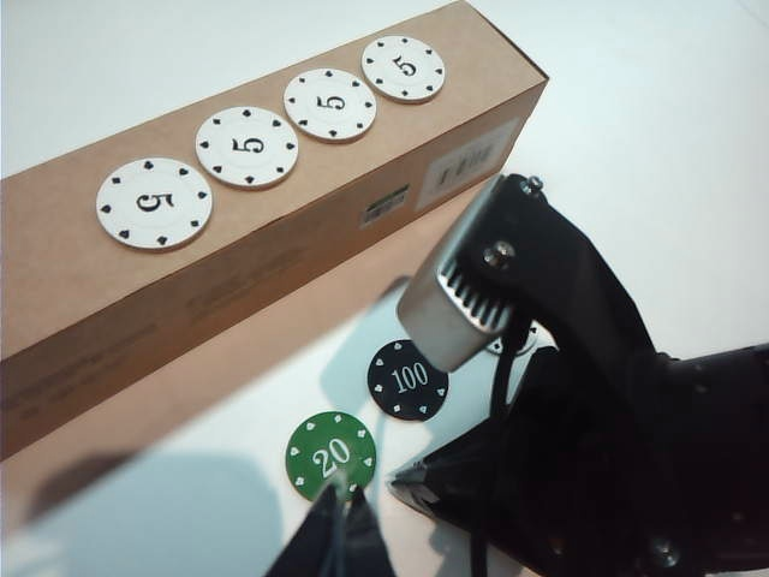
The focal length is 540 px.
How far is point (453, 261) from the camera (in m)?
0.13
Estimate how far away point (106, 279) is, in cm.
18.2
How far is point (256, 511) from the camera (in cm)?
22.1
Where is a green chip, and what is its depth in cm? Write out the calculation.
Pixel: (332, 445)
Endpoints: (285, 456), (375, 453)
Size in pixels = sqrt((375 - 285)**2 + (456 - 453)**2) = 90 px
True size ~ 3.8 cm
Depth = focal length * true size / size in pixels = 540 * 3.8 / 90 = 22.8 cm
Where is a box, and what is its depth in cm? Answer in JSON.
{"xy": [100, 311], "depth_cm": 17.9}
